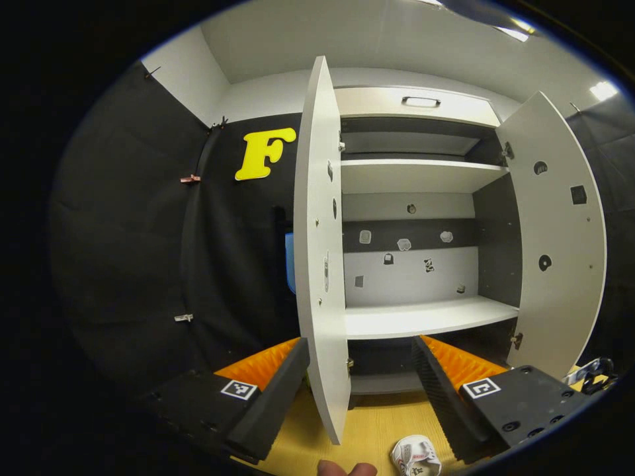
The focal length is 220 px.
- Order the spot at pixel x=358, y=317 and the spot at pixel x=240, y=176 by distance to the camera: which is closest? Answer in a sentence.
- The nearer one is the spot at pixel x=358, y=317.
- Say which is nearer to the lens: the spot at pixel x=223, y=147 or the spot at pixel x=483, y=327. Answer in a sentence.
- The closer one is the spot at pixel x=483, y=327.
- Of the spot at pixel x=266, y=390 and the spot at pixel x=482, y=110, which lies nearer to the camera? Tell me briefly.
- Should be the spot at pixel x=266, y=390.
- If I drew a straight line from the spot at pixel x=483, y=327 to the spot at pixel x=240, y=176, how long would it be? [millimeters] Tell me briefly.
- Just about 1225 mm.
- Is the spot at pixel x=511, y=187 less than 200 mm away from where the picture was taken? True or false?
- false
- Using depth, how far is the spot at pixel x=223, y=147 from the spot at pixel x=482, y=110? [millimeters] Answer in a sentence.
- The distance is about 1150 mm.
